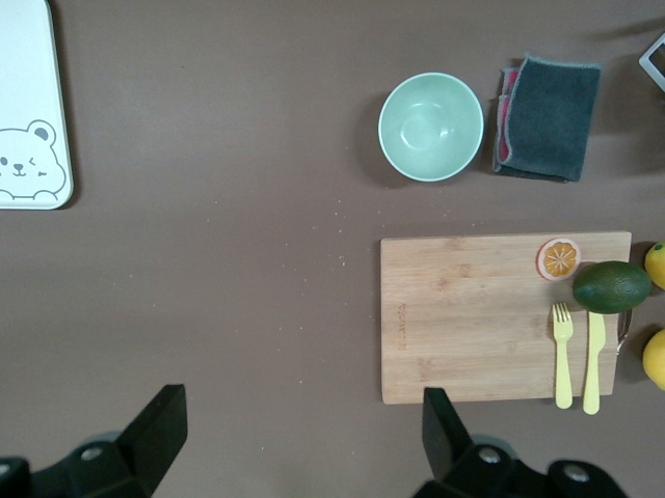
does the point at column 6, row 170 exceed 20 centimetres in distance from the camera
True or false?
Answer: true
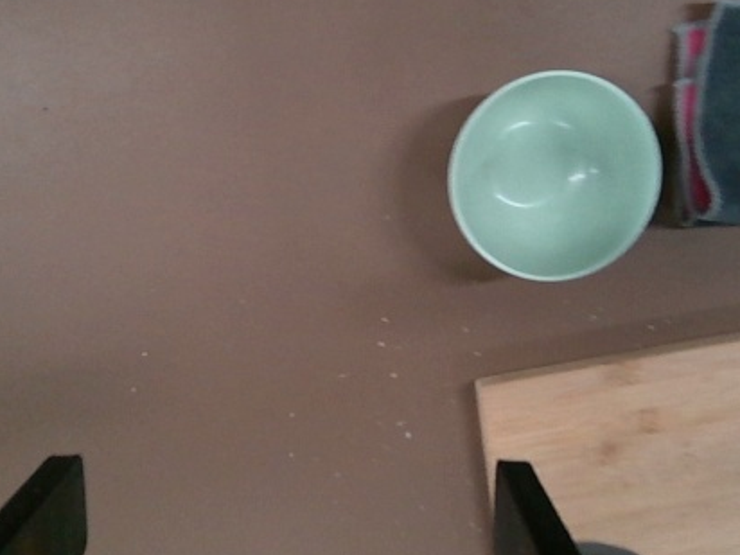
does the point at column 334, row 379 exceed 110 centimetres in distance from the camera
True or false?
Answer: false
